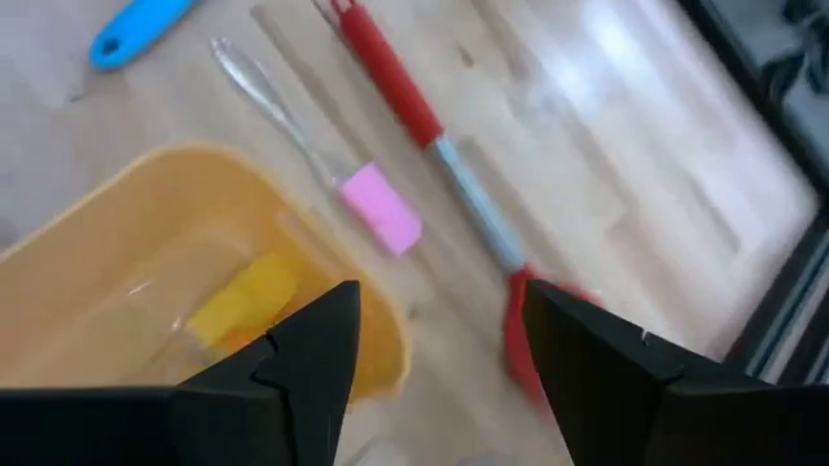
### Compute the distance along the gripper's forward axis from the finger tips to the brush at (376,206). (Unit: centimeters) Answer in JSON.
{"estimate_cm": 17.4}

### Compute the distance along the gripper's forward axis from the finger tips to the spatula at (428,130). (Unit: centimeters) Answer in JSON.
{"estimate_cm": 21.4}

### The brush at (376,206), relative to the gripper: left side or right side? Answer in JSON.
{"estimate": "left"}

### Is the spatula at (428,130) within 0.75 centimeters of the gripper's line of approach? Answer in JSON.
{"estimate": false}

